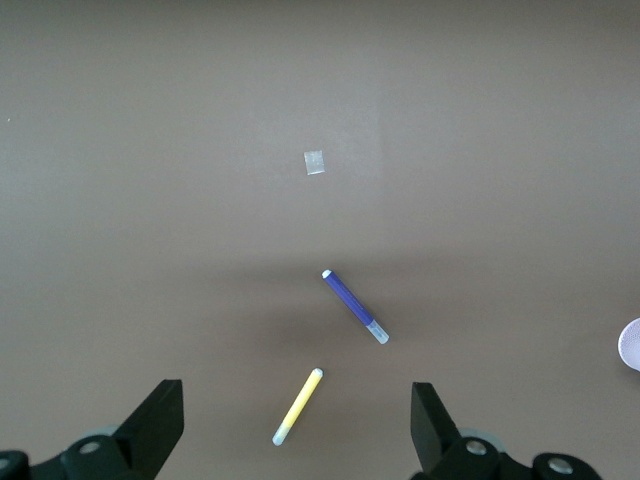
The z-distance from the camera to point (x=314, y=240) is 53.9 centimetres.
The z-distance from the camera to point (x=59, y=35) is 50.7 centimetres.
The z-distance from the camera to point (x=564, y=186) is 52.4 centimetres.
The z-distance from the camera to point (x=365, y=266) is 54.3 centimetres.
The z-distance from the camera to point (x=471, y=405) is 56.8 centimetres.
